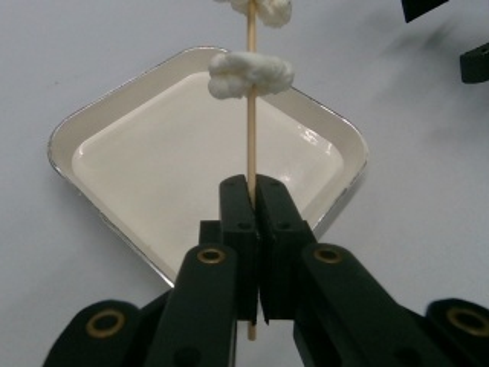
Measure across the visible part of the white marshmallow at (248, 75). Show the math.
Real size ≈ 2.9 cm
Edges: (211, 75), (292, 75)
Apparent size = 292 - 211 = 81 px
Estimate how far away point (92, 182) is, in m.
0.195
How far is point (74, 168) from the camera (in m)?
0.199
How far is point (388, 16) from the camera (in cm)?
32.8
